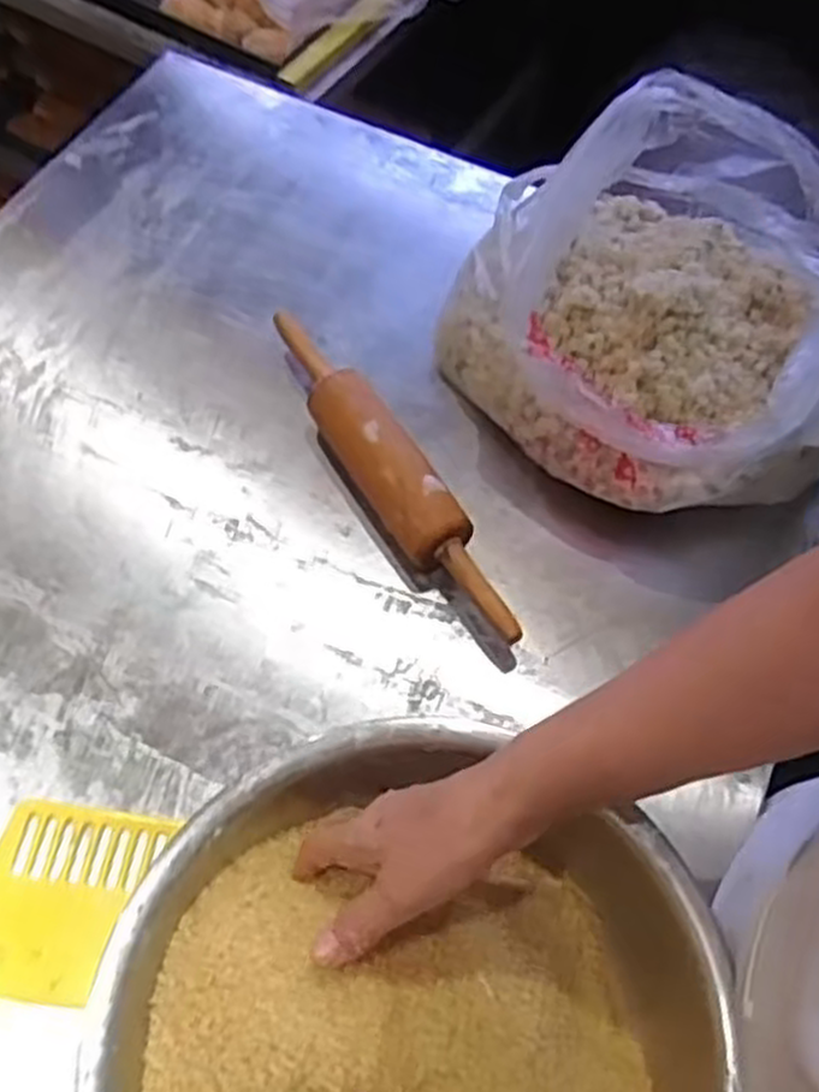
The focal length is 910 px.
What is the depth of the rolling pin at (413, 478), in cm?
71.9
